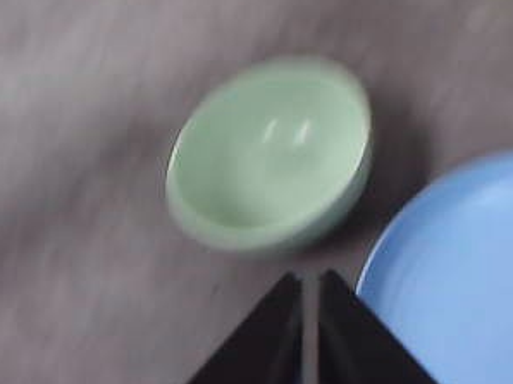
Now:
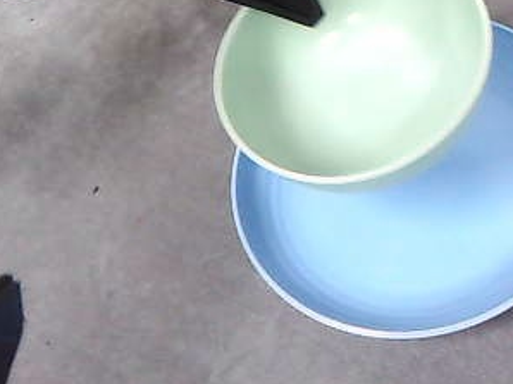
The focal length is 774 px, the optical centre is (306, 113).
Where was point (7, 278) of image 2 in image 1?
on the gripper
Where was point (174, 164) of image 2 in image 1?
hidden
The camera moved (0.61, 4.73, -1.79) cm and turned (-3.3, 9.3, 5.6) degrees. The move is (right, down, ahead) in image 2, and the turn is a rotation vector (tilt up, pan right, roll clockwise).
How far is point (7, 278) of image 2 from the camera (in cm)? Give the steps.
In image 1: it moves with the camera, so can't triangulate
Depth by eye ≈ 12.3 cm
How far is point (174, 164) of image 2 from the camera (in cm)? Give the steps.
In image 1: hidden, so can't triangulate
Depth by eye ≈ 49.0 cm
